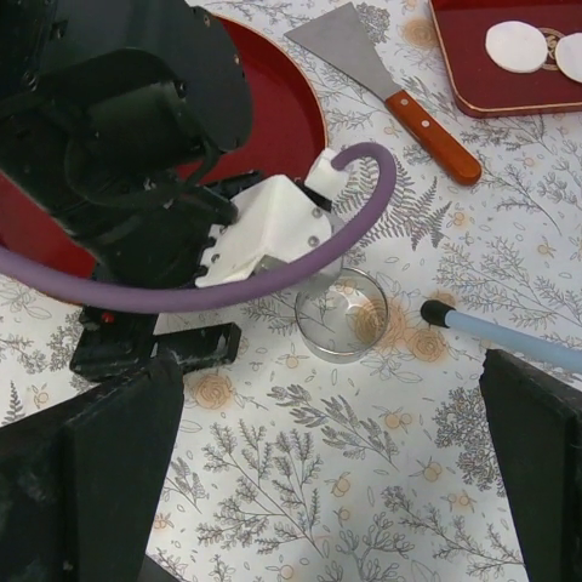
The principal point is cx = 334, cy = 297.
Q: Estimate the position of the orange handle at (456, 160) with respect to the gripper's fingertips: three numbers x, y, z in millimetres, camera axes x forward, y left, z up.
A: (312, -108, 139)
